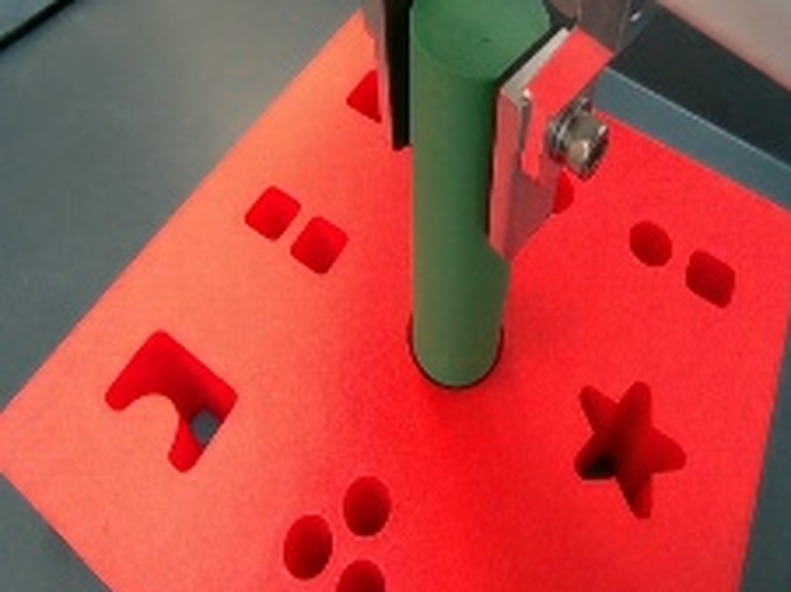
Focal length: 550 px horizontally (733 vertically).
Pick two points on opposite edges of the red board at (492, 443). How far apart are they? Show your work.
Real size ≈ 23.4 cm
Opposite edges: (106, 298), (748, 540)
Size in the image = √((748 − 106)² + (540 − 298)²) = 686 px
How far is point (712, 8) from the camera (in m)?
0.065
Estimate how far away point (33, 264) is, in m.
0.274
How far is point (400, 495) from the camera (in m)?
0.175
